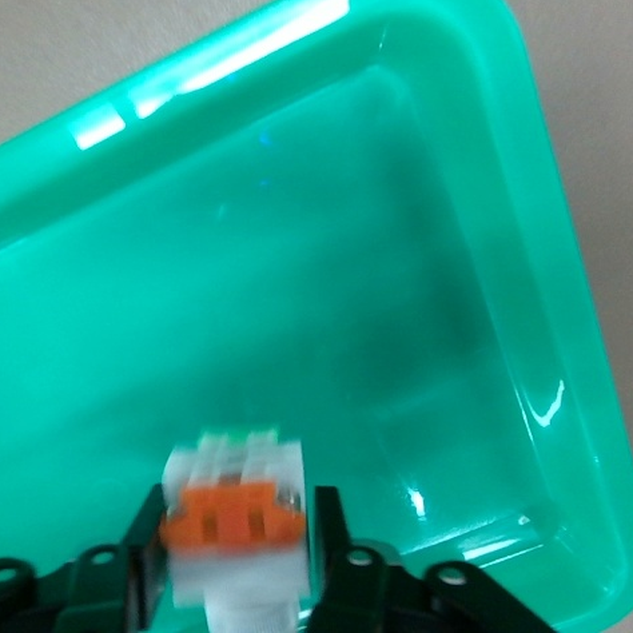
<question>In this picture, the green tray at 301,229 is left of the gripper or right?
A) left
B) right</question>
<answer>B</answer>
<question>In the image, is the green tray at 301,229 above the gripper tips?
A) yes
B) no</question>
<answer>A</answer>
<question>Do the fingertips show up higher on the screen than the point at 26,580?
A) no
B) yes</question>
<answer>B</answer>
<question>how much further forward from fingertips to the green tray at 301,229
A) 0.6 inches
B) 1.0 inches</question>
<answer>B</answer>
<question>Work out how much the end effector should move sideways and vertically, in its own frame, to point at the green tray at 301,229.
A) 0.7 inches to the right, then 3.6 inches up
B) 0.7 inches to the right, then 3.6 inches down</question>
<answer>A</answer>
